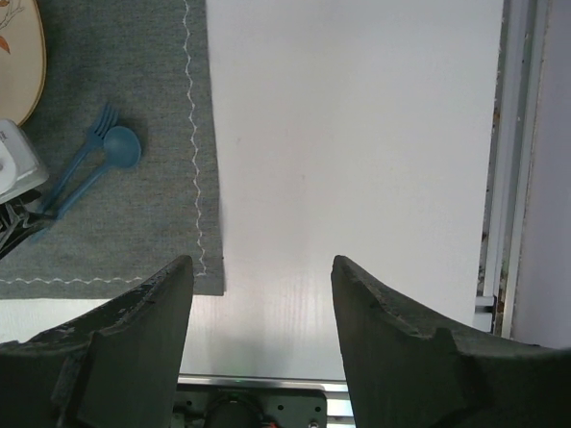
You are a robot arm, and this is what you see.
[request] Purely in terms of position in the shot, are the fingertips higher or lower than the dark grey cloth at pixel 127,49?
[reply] lower
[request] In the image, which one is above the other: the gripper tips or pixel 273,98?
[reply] pixel 273,98
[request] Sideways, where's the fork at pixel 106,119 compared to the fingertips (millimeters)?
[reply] 157 millimeters left
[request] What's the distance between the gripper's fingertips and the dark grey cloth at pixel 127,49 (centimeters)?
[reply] ~31.1 centimeters
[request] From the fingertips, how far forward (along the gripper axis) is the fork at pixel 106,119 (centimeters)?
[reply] ~23.3 centimeters
